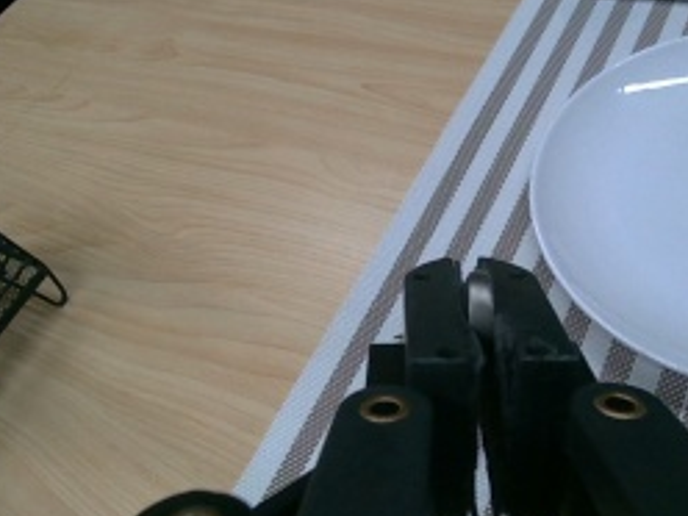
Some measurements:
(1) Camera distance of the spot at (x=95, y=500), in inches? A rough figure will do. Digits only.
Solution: 12
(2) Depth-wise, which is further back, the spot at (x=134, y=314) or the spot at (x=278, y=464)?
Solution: spot at (x=134, y=314)
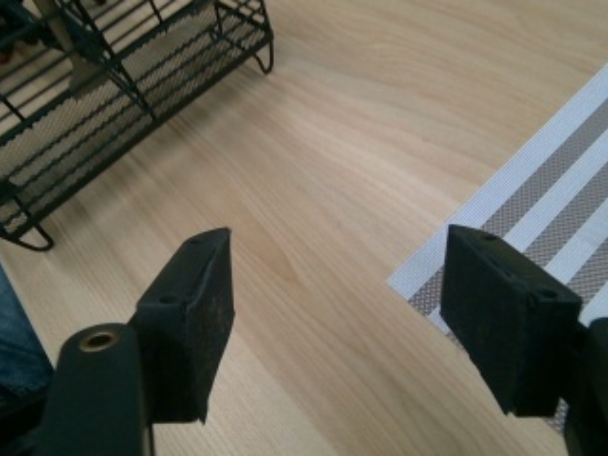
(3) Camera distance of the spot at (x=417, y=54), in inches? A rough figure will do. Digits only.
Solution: 11
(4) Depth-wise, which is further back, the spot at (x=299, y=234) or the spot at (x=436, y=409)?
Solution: spot at (x=299, y=234)
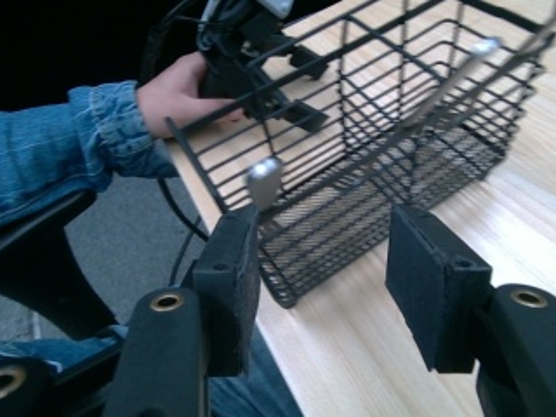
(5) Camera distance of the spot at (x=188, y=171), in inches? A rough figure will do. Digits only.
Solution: 15
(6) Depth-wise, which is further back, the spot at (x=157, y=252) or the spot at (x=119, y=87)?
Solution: spot at (x=157, y=252)
